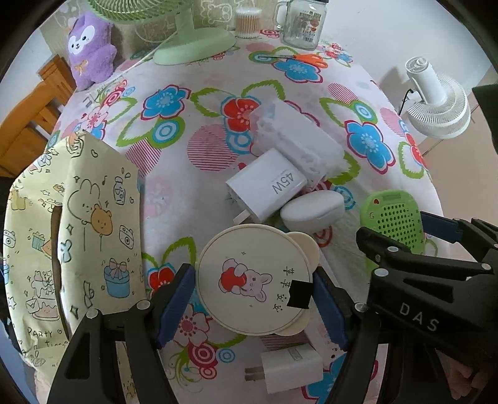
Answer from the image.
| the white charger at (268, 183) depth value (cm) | 16 |
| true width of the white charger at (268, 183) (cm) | 6 |
